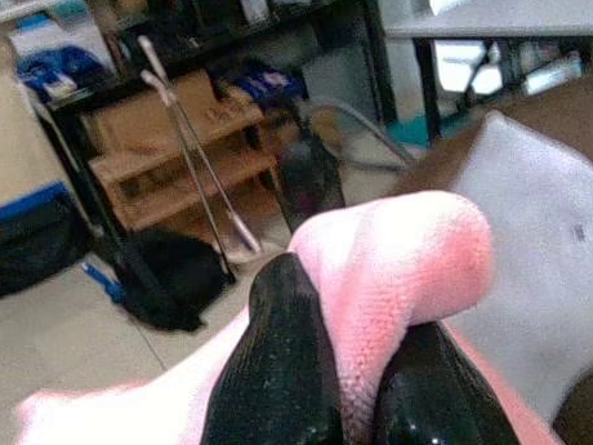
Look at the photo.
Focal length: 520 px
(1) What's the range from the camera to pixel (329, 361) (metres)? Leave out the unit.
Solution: 0.061
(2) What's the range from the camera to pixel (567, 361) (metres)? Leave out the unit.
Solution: 0.489
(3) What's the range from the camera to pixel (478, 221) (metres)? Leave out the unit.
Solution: 0.075
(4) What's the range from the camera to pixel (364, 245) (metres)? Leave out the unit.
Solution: 0.071
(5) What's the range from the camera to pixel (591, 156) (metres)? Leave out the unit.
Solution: 0.608
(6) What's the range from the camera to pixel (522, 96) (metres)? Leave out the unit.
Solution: 0.680
